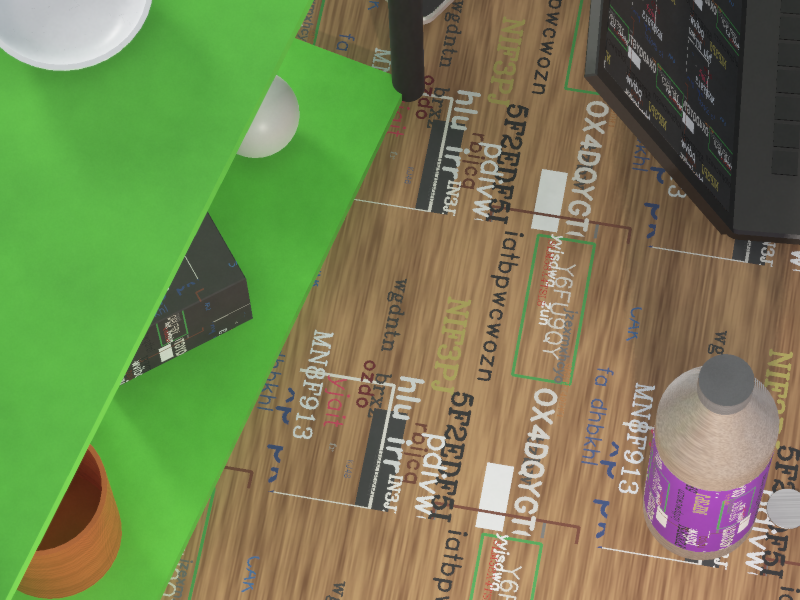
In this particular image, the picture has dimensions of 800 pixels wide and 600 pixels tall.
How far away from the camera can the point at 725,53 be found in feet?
6.06

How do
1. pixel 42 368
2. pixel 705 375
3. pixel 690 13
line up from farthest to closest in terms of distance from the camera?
pixel 690 13 → pixel 705 375 → pixel 42 368

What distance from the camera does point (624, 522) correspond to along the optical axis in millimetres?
1769

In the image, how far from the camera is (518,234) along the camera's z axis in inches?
72.64

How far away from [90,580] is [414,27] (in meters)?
0.38

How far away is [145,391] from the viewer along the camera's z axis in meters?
1.80

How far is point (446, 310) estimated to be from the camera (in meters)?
1.83

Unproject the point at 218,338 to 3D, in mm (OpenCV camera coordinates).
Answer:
(-110, 23, 1811)

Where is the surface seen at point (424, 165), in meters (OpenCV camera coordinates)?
(0.015, -0.084, 1.865)

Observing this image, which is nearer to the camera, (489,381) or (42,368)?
(42,368)

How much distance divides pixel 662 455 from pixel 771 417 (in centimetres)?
6.5

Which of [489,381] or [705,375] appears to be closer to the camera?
[705,375]

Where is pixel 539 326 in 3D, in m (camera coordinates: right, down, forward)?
(0.085, 0.016, 1.820)

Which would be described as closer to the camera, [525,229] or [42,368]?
[42,368]

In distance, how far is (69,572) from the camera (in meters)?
1.71

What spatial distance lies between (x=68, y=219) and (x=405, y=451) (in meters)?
0.35

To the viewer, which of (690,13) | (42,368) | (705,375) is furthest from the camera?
(690,13)

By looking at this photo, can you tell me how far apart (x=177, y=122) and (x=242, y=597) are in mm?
346

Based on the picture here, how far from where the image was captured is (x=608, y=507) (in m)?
1.77

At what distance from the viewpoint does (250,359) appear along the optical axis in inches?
71.08

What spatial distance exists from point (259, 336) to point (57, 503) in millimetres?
369

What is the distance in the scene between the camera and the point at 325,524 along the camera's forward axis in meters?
1.77

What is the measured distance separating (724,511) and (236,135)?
36.7 cm
